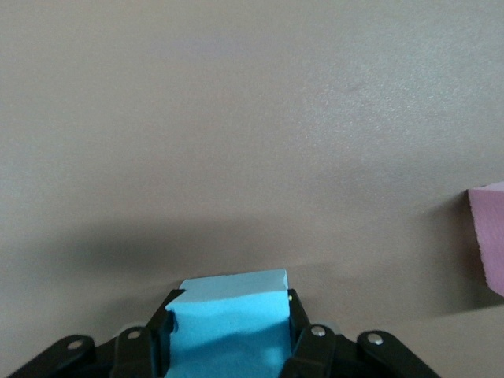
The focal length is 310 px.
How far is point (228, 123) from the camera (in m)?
0.18
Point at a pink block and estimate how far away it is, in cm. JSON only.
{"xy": [487, 198], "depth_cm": 16.0}
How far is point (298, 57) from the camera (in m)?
0.18
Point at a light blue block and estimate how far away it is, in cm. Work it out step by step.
Pixel: (230, 332)
Edges: (176, 324), (288, 323)
Span in pixels = sqrt((288 - 176)^2 + (324 - 323)^2) = 112 px
Real span ≈ 4.7 cm
Depth = focal length * real span / span in pixels = 310 * 4.7 / 112 = 13.0 cm
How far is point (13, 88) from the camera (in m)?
0.19
